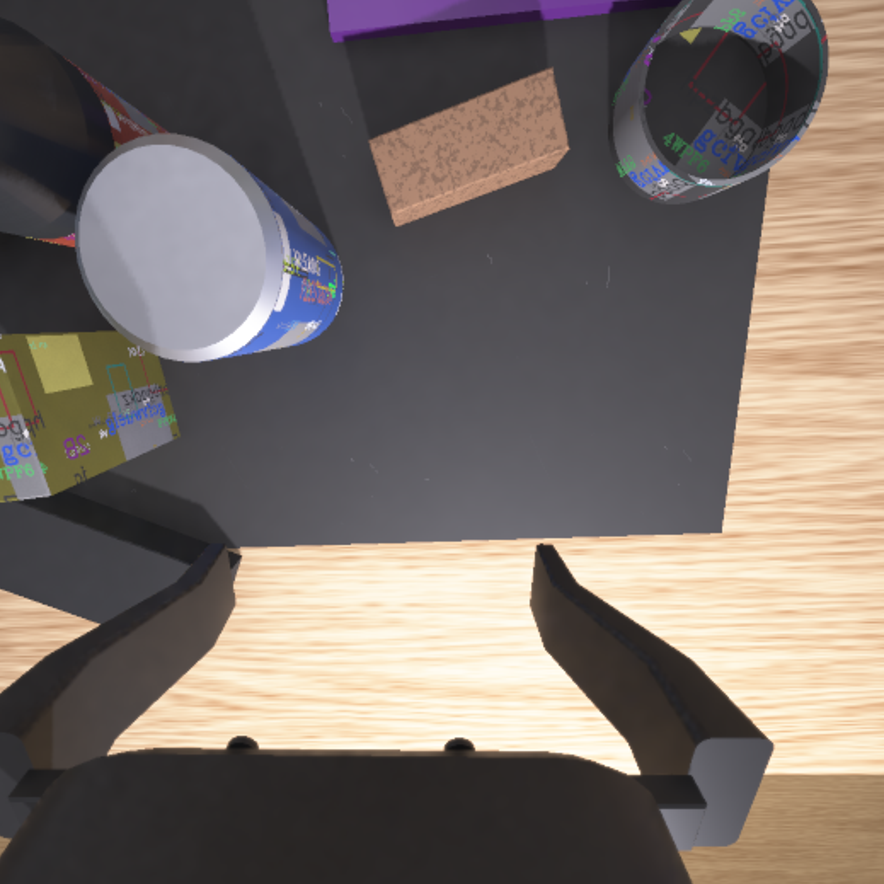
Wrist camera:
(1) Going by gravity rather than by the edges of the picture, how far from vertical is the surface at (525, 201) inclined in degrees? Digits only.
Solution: 90
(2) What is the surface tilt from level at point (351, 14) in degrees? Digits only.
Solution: 0
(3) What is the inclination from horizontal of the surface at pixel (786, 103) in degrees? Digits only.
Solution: 89
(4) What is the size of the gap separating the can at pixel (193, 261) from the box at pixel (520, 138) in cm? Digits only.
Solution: 3.3
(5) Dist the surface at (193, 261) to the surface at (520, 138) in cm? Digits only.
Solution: 15.4
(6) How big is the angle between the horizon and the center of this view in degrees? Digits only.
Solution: 77
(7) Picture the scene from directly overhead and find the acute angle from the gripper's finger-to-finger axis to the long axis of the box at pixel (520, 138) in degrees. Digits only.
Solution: 18
